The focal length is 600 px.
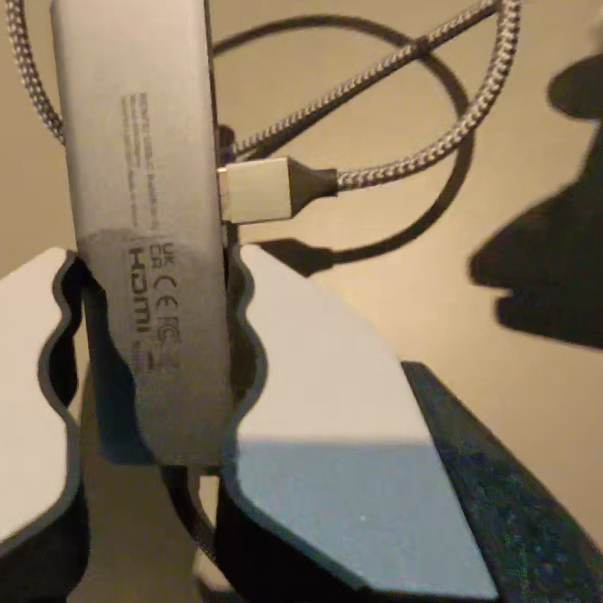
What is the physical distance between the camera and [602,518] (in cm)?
15.8

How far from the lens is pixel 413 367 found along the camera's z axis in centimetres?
10.2

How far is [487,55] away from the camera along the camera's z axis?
177 millimetres

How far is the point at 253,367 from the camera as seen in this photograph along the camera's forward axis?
0.10 m

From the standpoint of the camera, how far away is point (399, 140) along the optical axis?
17.5 centimetres

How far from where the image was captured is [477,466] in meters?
0.09
